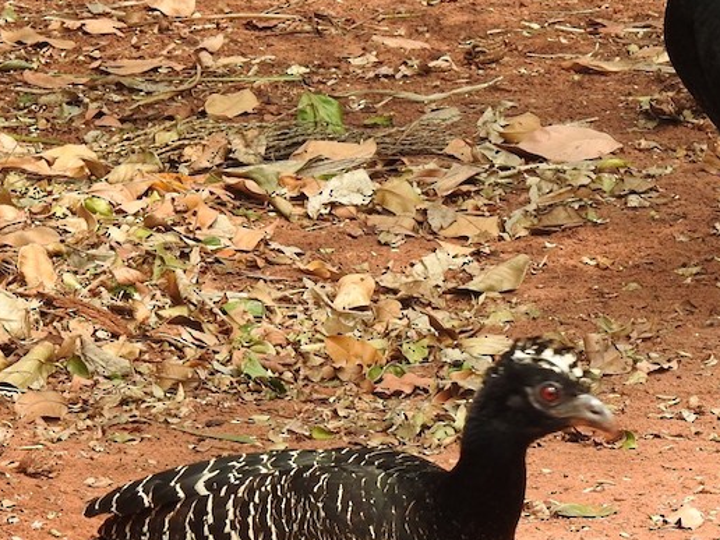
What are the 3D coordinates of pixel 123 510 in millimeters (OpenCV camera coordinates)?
(-518, 526, 8759)

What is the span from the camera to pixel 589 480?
1200cm

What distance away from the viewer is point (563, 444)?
12.7 m

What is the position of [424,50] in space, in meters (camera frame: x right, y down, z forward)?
(0.29, -0.99, 18.07)

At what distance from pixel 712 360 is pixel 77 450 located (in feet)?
7.71

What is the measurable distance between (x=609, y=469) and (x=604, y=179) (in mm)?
3720

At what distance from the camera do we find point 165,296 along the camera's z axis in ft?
45.1

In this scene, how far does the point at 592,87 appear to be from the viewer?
17285 mm

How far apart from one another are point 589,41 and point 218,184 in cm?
339

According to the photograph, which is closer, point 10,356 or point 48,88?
point 10,356

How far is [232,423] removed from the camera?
41.1 feet

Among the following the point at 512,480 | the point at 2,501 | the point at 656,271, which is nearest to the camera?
the point at 512,480

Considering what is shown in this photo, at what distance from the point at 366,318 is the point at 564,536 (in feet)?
8.26

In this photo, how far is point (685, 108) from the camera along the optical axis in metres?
16.9

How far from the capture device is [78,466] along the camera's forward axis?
1205 centimetres

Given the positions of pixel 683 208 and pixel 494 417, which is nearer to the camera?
pixel 494 417

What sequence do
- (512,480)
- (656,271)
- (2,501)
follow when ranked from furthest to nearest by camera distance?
(656,271)
(2,501)
(512,480)

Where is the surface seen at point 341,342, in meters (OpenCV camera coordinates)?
(-0.06, 0.24, 13.23)

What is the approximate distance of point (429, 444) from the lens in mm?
12113

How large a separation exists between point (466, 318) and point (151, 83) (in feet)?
13.0

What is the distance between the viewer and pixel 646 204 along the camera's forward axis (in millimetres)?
15475

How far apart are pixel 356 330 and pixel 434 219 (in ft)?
4.92

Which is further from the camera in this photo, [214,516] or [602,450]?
[602,450]
